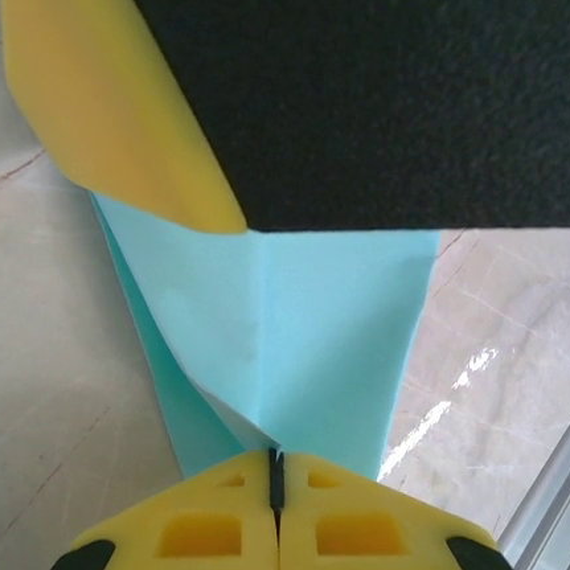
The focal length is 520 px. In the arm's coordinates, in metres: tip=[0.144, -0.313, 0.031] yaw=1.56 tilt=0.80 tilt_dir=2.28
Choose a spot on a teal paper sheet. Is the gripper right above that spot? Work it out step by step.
Teal paper sheet: at (277, 335)
Going straight down, the gripper lands at: (230, 463)
Error right in the picture: about 0.009 m
Error up in the picture: about 0.025 m
Picture right, in the arm's axes = (cos(yaw), sin(yaw)) = (cos(1.56), sin(1.56)) = (0.011, 1.000)
Picture up, in the arm's axes = (-sin(yaw), cos(yaw)) = (-1.000, 0.011)
Move = error right * picture right + error up * picture up = 0.009 * (0.011, 1.000) + 0.025 * (-1.000, 0.011) = (-0.025, 0.009) m
Goal = tip + move = (0.144, -0.313) + (-0.025, 0.009) = (0.119, -0.304) m
Distance to move = sqrt((-0.025)^2 + 0.009^2) = 0.027 m
Lined up (within 0.02 m)? 0.027 >= 0.02, so no
